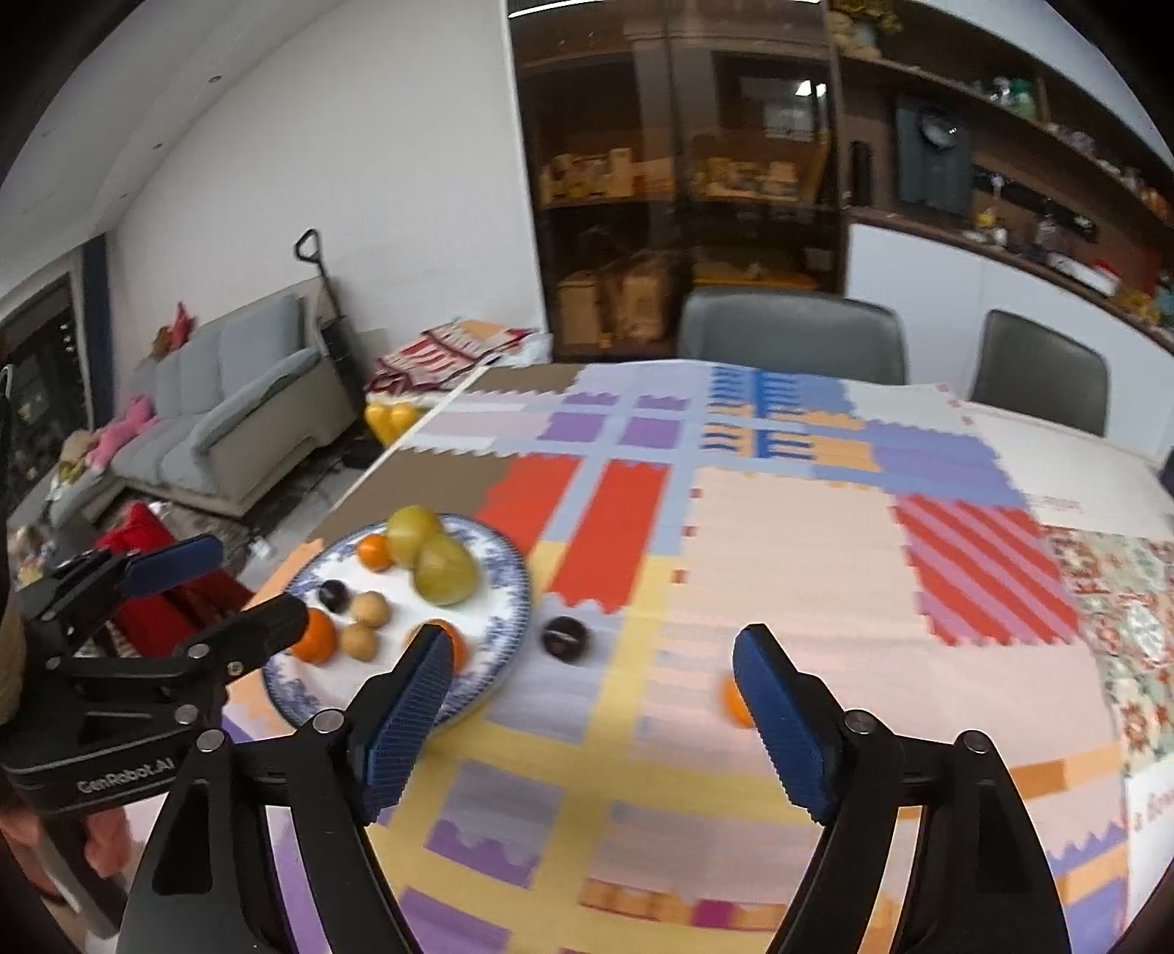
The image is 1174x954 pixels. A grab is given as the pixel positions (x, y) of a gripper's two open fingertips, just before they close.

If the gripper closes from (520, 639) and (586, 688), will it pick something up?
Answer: No

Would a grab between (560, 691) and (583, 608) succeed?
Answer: Yes

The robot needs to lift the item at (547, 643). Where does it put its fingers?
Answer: [[527, 655], [606, 637]]

